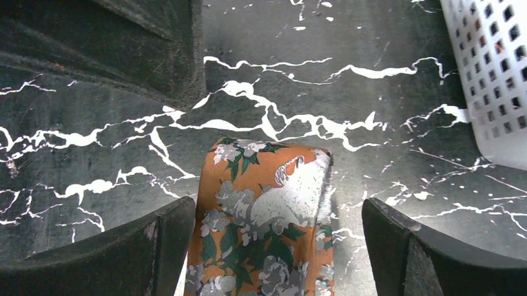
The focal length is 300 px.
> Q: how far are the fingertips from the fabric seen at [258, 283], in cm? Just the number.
3.9
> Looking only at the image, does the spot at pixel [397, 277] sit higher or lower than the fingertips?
lower
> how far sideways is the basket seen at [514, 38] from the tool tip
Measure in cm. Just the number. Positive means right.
+11.3
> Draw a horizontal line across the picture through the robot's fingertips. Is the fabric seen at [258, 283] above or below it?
below
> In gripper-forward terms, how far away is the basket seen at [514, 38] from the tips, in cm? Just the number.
5.3
